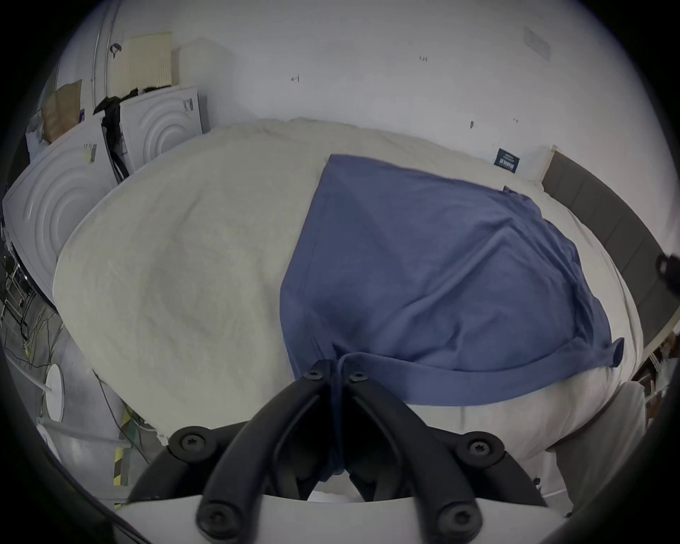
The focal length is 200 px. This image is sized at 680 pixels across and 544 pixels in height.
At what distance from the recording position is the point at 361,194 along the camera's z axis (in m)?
0.28

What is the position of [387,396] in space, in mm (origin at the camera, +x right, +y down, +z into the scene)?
(20, 51, 72)

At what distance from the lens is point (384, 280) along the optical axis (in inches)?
7.41

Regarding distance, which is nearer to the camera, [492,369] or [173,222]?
[492,369]

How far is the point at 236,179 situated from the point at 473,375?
429 millimetres

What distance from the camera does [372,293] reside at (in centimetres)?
17.8

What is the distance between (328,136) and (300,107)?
0.59 meters

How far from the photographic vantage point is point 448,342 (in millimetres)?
152

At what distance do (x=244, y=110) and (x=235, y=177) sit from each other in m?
1.04

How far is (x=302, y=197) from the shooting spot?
27.1 centimetres

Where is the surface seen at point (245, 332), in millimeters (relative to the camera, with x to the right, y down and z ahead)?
(-74, 47, 144)

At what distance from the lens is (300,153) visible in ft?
1.30

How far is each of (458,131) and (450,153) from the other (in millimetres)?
345

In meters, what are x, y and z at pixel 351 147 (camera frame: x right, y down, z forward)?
(0.031, -0.333, 0.467)

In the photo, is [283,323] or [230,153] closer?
[283,323]

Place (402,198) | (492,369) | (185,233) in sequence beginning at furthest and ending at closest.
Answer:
(402,198) → (185,233) → (492,369)

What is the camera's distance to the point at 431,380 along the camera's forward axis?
12.9 centimetres

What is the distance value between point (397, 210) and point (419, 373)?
0.699 ft

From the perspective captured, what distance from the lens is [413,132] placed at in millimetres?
863

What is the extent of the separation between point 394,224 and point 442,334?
147 millimetres

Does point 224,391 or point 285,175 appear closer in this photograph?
point 224,391

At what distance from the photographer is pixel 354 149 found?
1.484 feet

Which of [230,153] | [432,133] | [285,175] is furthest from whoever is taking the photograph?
[432,133]
